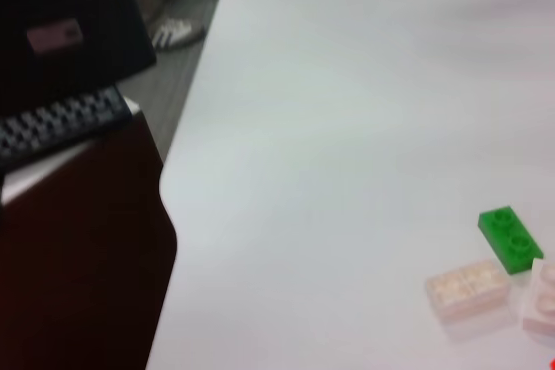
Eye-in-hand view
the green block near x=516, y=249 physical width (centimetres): 1.8
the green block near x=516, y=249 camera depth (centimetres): 27.9
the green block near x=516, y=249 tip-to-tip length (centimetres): 3.1
